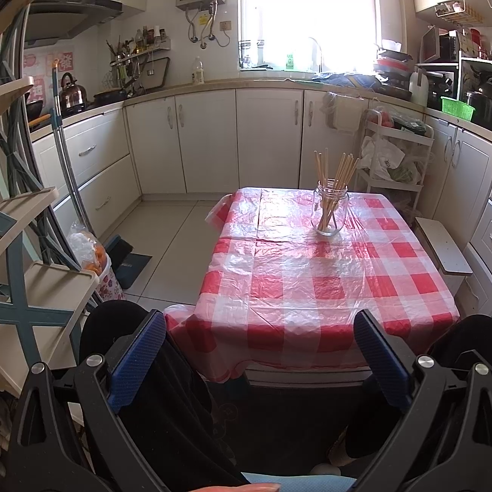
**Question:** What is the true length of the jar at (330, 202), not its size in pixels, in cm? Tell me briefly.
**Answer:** around 13.3 cm

